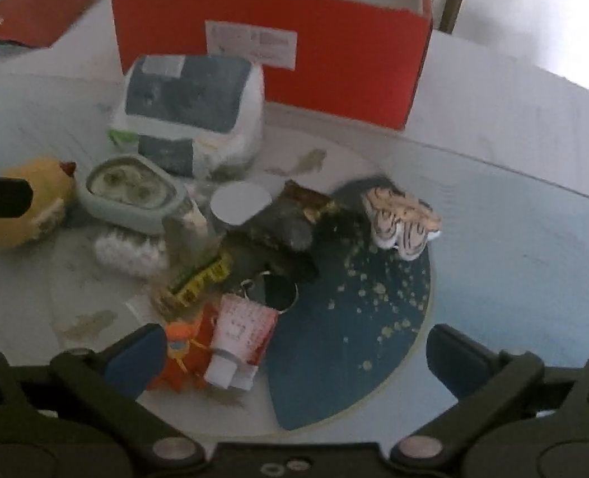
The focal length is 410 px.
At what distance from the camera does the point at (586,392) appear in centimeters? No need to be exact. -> about 6 cm
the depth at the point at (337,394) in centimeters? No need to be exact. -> about 20 cm
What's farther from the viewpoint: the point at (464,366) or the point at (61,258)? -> the point at (61,258)
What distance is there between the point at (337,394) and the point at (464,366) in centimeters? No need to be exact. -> about 11 cm
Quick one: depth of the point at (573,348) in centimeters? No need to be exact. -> about 22 cm
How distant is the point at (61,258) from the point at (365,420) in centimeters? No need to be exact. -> about 21 cm
